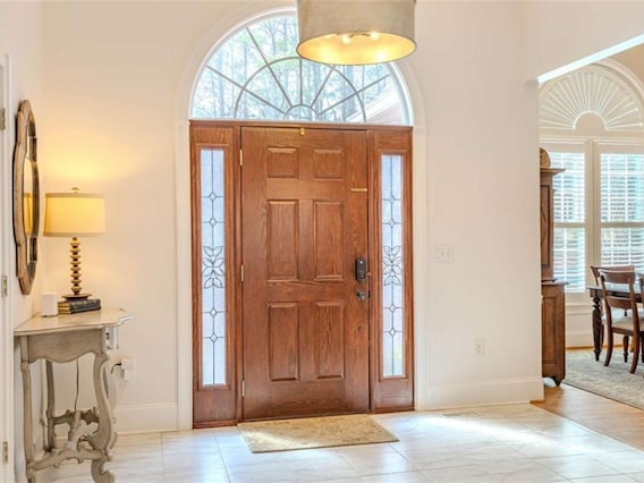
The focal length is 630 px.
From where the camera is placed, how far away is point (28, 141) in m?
3.38

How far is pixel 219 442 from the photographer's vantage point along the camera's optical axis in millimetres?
3937

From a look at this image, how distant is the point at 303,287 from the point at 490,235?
151 cm

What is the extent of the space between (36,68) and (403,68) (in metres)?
2.46

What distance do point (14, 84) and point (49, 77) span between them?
918mm

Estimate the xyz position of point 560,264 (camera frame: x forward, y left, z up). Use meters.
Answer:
(6.93, -2.62, -0.26)

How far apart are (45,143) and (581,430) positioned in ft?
12.9

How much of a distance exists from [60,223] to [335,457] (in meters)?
2.08

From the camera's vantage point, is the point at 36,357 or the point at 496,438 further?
the point at 496,438

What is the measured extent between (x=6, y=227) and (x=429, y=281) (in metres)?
2.89

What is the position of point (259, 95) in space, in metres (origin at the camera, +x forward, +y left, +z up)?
(4.43, 0.45, 1.03)

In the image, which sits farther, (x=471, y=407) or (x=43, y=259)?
(x=471, y=407)

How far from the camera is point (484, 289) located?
15.7ft

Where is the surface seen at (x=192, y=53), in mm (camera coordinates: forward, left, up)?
(4210, 877, 1267)

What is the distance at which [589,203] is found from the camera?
704 cm

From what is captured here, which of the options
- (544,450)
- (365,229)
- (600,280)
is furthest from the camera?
(600,280)

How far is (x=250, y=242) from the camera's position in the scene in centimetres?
433

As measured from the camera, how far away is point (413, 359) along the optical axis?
4.63 metres

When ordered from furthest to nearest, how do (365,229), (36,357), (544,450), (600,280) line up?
(600,280)
(365,229)
(544,450)
(36,357)

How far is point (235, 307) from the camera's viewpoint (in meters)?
4.30

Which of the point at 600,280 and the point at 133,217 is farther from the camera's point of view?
the point at 600,280

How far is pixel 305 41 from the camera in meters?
2.37

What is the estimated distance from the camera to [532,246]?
16.0ft
